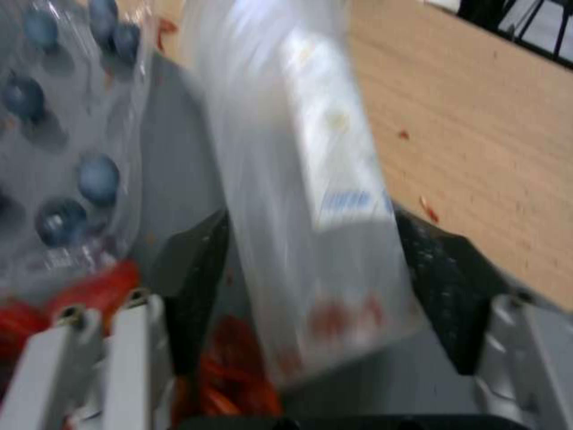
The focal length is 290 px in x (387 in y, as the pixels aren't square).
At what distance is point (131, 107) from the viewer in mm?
170

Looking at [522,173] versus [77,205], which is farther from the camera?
[522,173]

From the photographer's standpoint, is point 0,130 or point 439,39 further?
point 439,39

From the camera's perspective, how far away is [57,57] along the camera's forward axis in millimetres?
181

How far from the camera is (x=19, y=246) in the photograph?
0.126 metres

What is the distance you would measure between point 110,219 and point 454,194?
197 mm

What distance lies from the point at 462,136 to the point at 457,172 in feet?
0.110

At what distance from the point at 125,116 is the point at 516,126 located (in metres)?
0.282

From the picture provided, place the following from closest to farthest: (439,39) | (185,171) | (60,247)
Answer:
(60,247) → (185,171) → (439,39)

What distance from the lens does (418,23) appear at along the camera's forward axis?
0.943 ft

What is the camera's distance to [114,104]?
0.554 feet

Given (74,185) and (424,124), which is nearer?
(74,185)

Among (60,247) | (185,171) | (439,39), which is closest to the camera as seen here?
(60,247)

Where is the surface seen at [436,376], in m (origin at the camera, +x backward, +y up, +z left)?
(-0.129, -0.055, -0.067)

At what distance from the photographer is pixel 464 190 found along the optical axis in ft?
0.612

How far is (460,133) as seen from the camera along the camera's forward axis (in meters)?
0.214

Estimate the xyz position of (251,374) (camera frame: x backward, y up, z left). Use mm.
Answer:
(-118, -49, 15)

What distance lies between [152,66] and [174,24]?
0.187 feet

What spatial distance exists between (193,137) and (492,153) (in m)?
0.208

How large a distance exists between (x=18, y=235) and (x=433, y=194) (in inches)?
8.62

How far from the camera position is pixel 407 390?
0.411ft

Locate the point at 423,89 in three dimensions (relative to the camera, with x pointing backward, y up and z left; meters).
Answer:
(-0.234, 0.076, -0.111)

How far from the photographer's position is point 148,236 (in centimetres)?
14.1
